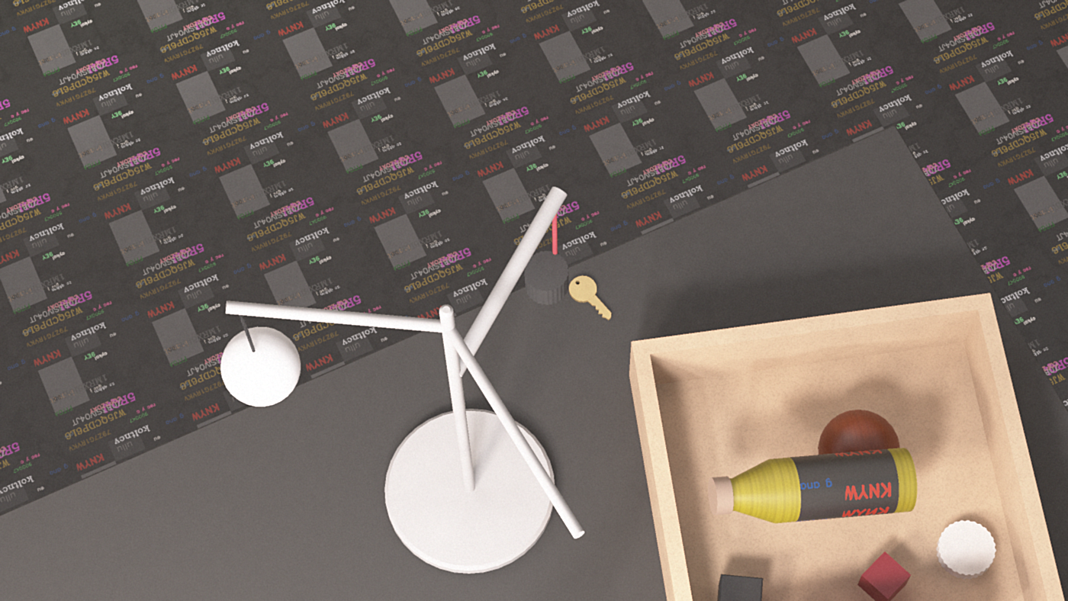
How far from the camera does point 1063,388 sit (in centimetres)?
279.1

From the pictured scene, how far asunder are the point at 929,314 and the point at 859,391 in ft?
0.319

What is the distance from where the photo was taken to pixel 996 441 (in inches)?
72.09

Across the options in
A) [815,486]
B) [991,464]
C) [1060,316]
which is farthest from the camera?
[1060,316]

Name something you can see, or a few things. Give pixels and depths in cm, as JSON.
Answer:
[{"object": "ball", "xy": [261, 367], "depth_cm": 156.7}, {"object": "cap", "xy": [966, 549], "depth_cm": 181.6}]

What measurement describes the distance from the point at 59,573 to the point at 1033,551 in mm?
790

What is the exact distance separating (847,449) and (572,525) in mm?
418

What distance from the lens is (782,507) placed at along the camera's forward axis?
173.8cm

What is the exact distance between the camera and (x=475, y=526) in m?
1.831

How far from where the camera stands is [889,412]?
1877 millimetres

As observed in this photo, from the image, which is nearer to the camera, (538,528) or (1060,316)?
(538,528)

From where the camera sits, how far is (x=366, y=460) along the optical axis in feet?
6.136

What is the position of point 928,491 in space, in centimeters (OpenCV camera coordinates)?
(32.8, 15.9, 184.9)

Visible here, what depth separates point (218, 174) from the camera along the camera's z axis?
2.928 meters

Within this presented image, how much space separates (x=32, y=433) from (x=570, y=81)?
0.839 m

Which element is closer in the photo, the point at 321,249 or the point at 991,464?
the point at 991,464

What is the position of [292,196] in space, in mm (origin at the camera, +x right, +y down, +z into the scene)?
(-316, -136, 2914)

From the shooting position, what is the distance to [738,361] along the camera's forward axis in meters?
1.868
